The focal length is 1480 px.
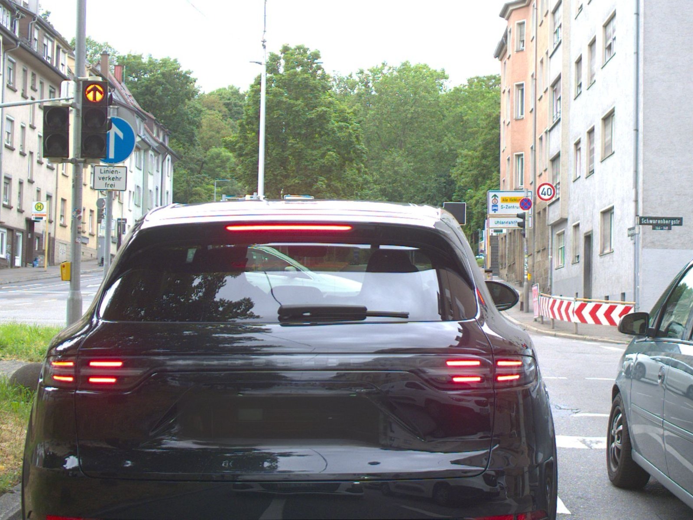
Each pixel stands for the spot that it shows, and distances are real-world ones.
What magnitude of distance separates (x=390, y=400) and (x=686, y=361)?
346 cm

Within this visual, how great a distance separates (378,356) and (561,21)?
53378 mm

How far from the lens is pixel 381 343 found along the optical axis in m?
4.89

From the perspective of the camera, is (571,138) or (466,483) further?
(571,138)

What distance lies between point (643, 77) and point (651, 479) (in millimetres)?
30201

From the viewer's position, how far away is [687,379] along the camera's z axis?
762cm

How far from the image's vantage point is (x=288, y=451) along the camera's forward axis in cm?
487

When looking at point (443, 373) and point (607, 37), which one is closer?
point (443, 373)

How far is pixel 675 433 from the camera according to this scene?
779 cm

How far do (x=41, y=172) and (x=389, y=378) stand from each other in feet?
250

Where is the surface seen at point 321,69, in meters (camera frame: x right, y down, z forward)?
(-1.05, -8.03, 62.83)

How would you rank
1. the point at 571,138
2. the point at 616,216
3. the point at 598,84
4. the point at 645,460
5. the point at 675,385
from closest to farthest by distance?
the point at 675,385, the point at 645,460, the point at 616,216, the point at 598,84, the point at 571,138

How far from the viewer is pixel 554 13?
59.4 metres

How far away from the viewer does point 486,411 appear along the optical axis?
4.96m

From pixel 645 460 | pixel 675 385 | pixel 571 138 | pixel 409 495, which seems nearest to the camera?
pixel 409 495

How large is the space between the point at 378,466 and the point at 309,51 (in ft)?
193

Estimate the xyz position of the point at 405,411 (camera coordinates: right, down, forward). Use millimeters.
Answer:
(197, 500, 4944)

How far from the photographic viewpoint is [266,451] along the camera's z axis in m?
4.85

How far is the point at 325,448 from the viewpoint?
16.2ft

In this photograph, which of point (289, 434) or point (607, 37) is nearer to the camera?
point (289, 434)

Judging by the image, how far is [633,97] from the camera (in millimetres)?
39864

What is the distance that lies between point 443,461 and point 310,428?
18.0 inches

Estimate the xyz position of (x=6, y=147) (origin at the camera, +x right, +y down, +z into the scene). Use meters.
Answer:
(-15.89, -5.20, 69.50)
